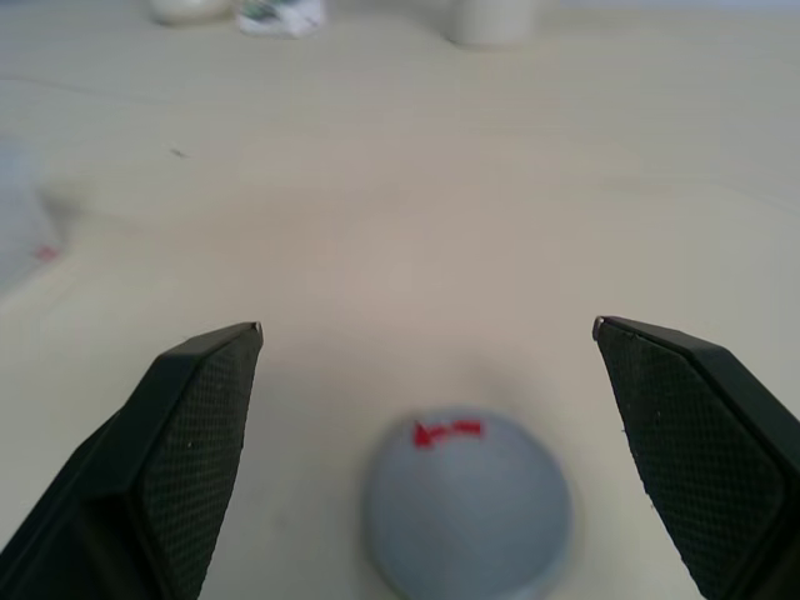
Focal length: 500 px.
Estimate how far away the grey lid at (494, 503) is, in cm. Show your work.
Real span ≈ 5.4 cm
Opposite edges: (361, 503), (571, 503)
Span in pixels = 571 - 361 = 210 px
Distance from the camera = focal length · real span / span in pixels = 500 · 5.4 / 210 = 12.9 cm
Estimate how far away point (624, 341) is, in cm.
9.2
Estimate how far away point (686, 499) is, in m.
0.072
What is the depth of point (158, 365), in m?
0.073
